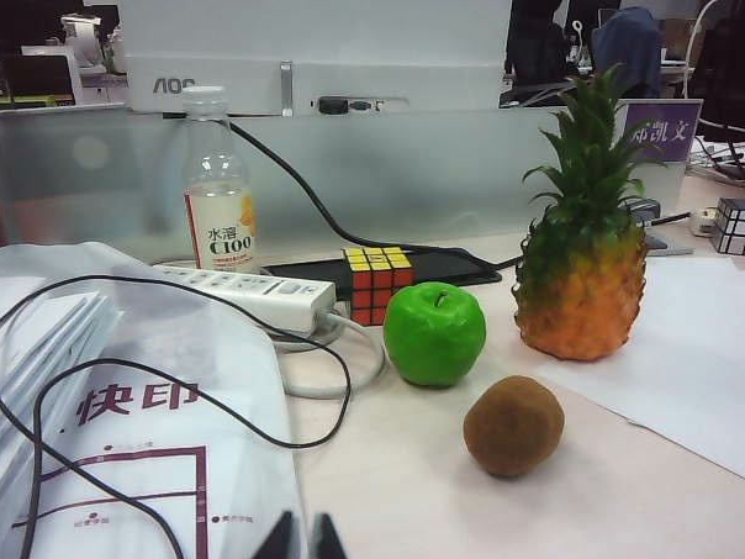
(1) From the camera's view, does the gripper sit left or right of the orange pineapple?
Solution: Left
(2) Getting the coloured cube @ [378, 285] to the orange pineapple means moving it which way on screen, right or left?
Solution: Right
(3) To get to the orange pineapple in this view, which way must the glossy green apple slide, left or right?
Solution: Right
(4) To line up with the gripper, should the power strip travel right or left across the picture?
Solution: Right
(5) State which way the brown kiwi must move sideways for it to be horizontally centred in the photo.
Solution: Left
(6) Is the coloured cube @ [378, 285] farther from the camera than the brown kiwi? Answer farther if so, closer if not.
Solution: Farther
